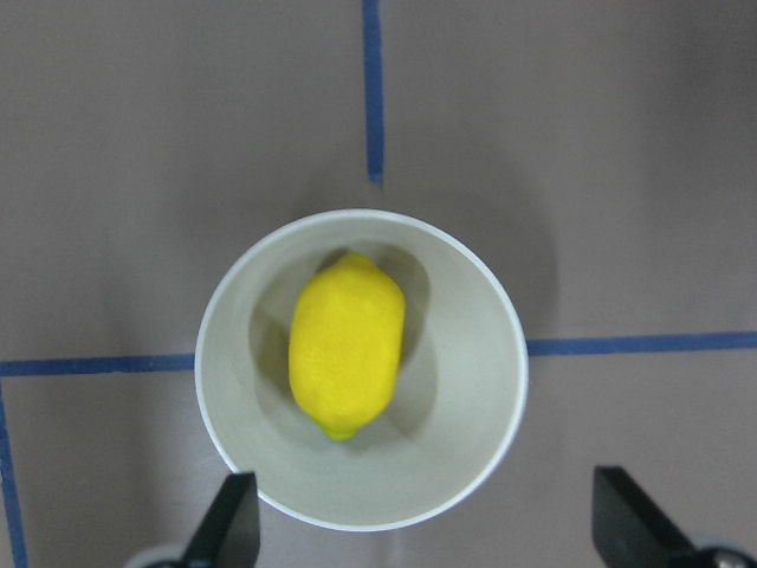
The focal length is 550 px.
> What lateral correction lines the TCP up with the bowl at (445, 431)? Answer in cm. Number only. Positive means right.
2.3
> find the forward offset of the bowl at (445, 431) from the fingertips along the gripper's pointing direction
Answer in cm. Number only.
13.6
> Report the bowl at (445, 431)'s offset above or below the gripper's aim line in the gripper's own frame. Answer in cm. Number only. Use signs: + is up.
-3.8
